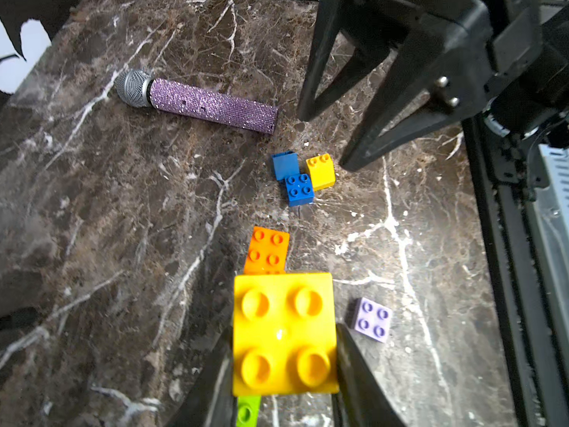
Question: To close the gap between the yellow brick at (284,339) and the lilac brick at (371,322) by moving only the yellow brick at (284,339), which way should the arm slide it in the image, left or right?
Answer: right

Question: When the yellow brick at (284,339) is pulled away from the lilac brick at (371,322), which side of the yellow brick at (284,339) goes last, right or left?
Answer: right

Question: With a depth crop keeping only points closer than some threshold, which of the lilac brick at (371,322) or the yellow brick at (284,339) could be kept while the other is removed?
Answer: the yellow brick

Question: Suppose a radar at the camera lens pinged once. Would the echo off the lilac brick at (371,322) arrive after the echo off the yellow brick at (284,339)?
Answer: yes

